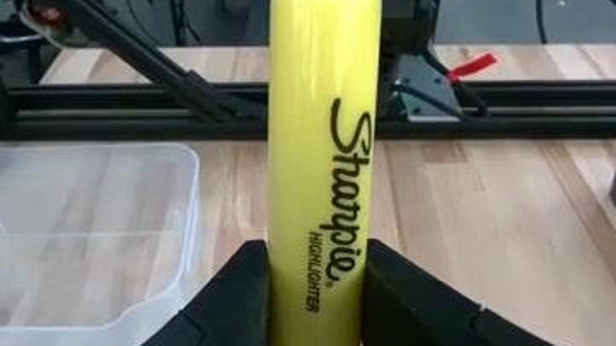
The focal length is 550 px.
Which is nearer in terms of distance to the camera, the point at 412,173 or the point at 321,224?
the point at 321,224

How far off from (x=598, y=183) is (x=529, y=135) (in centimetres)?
7.3

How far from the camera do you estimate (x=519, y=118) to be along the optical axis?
1.730 feet

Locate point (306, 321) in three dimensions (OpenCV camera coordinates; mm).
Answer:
(0, 25, 93)

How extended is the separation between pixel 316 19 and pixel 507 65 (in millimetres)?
606

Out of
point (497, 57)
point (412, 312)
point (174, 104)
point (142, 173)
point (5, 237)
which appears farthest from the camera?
point (497, 57)

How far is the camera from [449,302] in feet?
0.258

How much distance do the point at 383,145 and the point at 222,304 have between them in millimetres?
454

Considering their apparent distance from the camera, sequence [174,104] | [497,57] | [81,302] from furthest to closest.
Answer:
[497,57]
[174,104]
[81,302]

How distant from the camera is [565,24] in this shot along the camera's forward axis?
2.643 meters

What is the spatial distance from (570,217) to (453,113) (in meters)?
0.135

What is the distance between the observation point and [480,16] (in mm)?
2730

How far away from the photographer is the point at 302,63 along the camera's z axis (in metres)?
0.080

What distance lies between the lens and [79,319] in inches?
14.50

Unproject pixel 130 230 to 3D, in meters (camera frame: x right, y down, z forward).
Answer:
(-0.141, 0.046, 0.433)

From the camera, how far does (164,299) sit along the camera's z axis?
0.311 meters

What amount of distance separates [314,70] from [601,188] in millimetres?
466

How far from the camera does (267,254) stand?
0.097 metres

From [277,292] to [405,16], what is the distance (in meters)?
0.374

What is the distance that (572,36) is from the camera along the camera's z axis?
8.362 feet

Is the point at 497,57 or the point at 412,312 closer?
the point at 412,312

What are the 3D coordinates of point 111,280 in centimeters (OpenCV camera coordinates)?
(-14.3, 7.8, 39.5)

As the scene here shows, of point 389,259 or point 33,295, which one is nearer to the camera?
point 389,259
